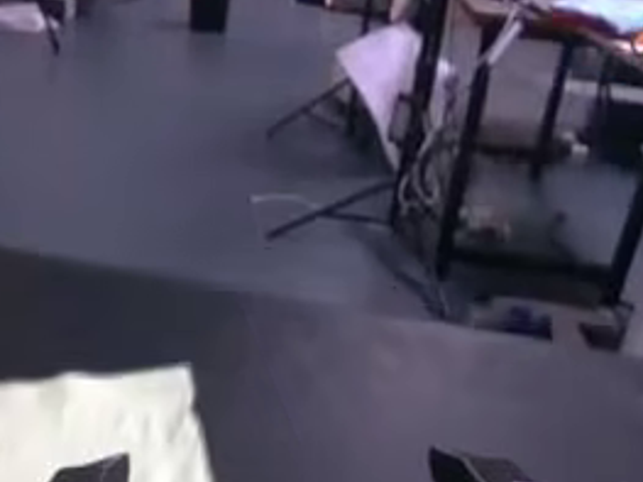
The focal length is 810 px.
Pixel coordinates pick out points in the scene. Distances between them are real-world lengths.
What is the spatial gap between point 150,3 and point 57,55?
5.525ft

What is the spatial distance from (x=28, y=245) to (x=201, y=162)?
95.4 centimetres

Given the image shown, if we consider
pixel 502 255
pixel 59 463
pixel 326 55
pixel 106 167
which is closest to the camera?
pixel 59 463

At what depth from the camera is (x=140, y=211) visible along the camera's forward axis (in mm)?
2600

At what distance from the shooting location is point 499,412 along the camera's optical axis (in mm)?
459

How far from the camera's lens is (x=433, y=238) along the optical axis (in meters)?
2.568

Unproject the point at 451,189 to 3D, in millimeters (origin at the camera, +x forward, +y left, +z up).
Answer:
(2253, -347, 138)

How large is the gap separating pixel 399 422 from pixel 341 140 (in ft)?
10.264

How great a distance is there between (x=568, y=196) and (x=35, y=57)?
108.44 inches

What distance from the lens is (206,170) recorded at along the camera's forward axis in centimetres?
301.7

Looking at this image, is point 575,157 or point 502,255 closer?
point 502,255

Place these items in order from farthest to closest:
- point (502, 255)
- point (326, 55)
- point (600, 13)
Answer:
1. point (326, 55)
2. point (502, 255)
3. point (600, 13)

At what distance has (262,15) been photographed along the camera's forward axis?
593.3 cm

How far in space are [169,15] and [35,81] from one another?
1958 mm

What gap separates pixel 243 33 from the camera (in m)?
5.258

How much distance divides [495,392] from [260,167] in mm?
2686

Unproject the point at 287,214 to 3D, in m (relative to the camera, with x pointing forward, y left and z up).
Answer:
(2.755, 0.123, 0.090)

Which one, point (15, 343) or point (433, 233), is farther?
point (433, 233)

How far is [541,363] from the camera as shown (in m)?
0.511

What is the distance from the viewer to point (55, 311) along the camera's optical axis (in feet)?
1.580

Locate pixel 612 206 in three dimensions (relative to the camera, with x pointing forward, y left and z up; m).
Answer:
(3.204, -1.104, 0.127)

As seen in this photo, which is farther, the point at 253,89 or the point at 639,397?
the point at 253,89

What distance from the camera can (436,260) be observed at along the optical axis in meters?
2.365
